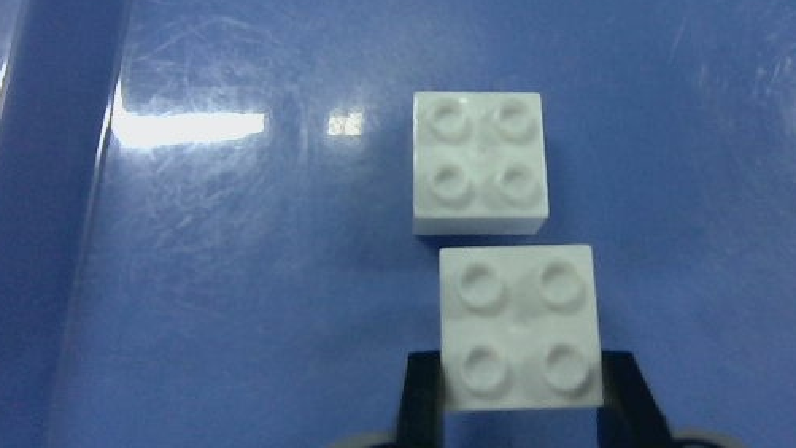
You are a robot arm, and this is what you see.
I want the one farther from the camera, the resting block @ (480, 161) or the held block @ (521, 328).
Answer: resting block
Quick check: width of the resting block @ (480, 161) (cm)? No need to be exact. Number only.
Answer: 3
